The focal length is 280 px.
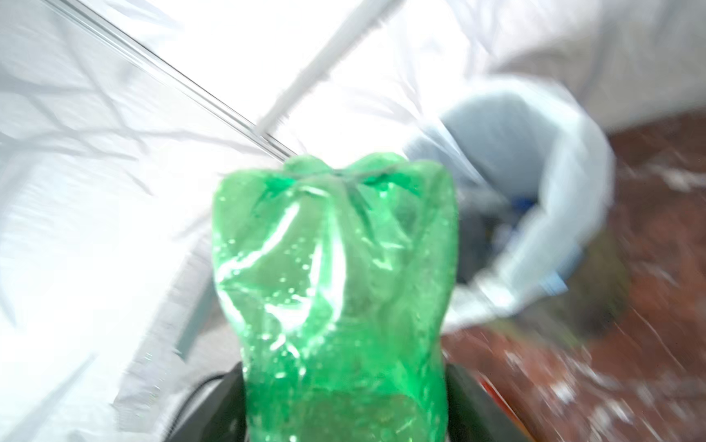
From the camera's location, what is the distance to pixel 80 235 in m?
0.540

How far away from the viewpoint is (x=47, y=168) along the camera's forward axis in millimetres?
518

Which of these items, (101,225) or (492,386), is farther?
(101,225)

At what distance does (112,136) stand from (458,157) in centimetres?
70.8

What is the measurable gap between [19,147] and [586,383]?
3.211ft

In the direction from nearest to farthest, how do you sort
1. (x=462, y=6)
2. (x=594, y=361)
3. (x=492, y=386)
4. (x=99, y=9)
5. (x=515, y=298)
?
(x=515, y=298) → (x=594, y=361) → (x=462, y=6) → (x=492, y=386) → (x=99, y=9)

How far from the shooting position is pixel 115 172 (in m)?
0.585

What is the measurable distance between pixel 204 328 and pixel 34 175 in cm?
43.9

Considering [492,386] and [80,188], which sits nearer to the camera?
[492,386]

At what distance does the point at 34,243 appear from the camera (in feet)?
1.637

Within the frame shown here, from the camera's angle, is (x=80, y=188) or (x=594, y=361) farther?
(x=80, y=188)

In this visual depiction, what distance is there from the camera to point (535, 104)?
24.7cm

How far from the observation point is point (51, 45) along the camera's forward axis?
537mm

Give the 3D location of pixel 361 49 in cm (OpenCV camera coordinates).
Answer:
(1.5, -28.8, 49.1)

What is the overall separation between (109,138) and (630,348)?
944 mm

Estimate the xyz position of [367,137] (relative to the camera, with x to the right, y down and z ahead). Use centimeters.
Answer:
(3.4, -19.5, 68.7)

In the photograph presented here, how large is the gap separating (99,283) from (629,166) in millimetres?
950

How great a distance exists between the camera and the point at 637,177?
15.61 inches

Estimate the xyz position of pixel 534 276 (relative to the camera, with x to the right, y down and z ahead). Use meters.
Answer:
(0.127, 0.036, 0.197)

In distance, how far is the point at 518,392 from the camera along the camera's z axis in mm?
398

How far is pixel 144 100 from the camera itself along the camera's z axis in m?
0.630

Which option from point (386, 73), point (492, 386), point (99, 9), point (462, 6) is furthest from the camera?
point (99, 9)

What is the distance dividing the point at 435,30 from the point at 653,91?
33.2 cm
